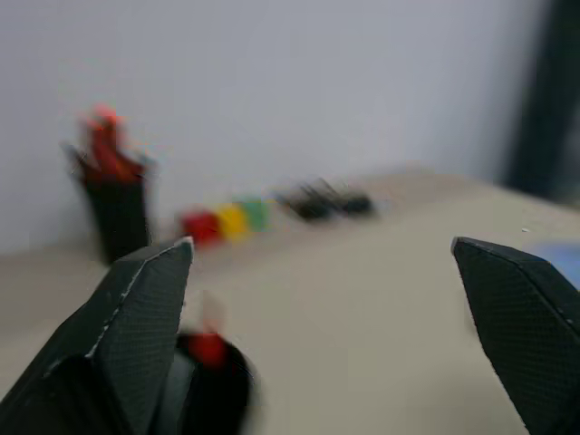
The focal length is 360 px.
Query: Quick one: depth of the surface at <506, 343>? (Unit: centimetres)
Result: Close to 7.8 centimetres.
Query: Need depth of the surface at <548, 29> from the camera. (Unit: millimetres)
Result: 880 millimetres from the camera.
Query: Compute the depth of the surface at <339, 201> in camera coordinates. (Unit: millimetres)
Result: Depth: 623 millimetres.
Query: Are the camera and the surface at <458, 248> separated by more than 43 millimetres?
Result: yes
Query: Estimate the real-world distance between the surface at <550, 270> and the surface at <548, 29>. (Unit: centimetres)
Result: ~111.0 centimetres
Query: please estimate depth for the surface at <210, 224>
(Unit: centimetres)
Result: Roughly 50.9 centimetres.
